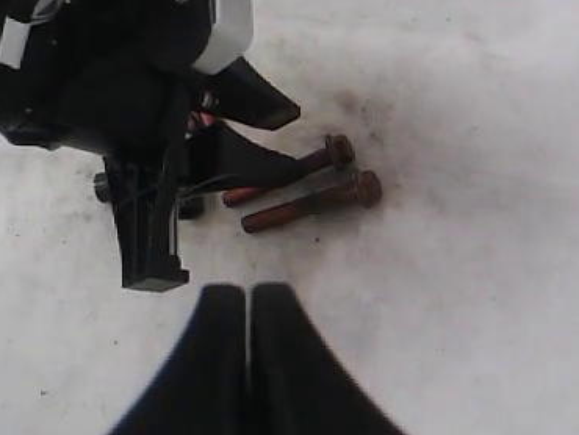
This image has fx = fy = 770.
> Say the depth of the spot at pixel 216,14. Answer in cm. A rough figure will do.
24
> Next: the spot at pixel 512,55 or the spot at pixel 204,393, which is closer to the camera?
spot at pixel 204,393
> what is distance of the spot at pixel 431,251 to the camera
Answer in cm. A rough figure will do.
37
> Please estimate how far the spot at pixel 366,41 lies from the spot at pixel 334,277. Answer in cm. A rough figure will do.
13
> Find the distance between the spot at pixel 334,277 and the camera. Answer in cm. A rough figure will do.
38
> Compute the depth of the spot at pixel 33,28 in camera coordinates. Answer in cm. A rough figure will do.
25
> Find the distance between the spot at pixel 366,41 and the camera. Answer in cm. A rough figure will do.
42
